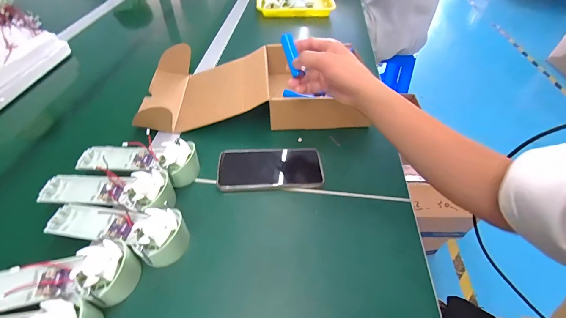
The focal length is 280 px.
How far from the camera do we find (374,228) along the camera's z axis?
1.415ft

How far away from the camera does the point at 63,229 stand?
35.2 centimetres

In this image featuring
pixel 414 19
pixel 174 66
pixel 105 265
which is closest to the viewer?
pixel 105 265

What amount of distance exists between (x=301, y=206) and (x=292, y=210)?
16mm

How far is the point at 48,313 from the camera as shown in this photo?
0.888 feet

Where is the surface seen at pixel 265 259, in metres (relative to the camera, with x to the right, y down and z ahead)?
(-0.027, 0.156, 0.436)

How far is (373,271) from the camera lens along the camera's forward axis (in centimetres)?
42.2

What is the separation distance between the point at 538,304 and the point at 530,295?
0.051 ft

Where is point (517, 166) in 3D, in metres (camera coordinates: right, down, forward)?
(0.271, 0.009, 0.323)

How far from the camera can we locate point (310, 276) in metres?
0.430

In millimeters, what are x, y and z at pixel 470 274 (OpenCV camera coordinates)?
(726, 447, 1086)

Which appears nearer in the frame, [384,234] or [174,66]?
[384,234]

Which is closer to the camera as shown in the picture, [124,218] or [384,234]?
[124,218]

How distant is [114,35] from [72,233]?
1.824 metres

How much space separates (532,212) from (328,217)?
0.810 feet

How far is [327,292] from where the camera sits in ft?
1.378

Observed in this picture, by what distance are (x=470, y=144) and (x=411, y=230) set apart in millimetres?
146

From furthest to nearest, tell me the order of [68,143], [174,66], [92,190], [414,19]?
[68,143] → [414,19] → [174,66] → [92,190]

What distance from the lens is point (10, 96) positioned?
1.892 feet

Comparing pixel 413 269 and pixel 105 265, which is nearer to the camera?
pixel 105 265

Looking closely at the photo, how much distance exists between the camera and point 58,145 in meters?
1.445

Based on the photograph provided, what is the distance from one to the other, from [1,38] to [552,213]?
3.329 feet

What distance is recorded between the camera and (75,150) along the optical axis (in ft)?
4.921
